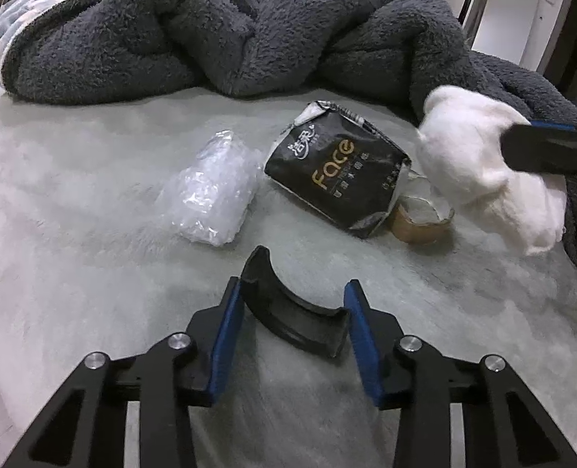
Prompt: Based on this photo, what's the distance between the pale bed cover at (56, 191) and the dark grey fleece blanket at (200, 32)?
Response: Around 17.9 cm

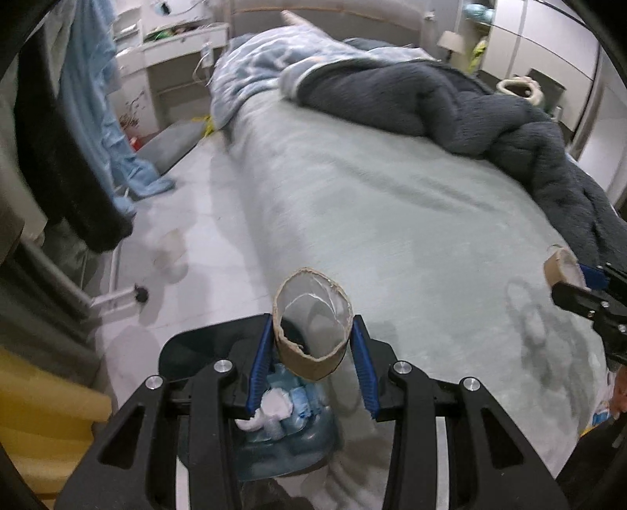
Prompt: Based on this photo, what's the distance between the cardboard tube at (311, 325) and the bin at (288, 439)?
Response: Around 49.2 cm

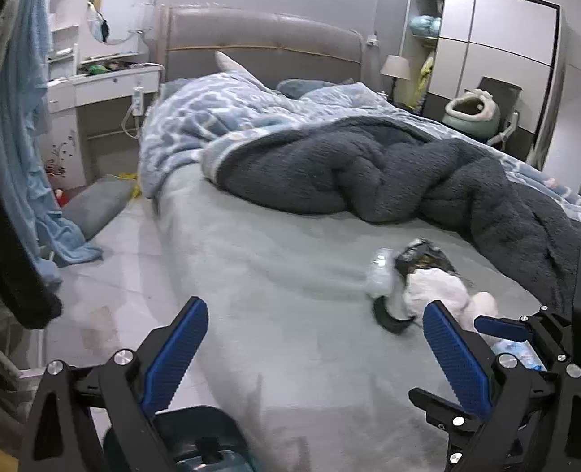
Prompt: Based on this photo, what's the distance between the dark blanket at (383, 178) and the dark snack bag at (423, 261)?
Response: Around 20.2 cm

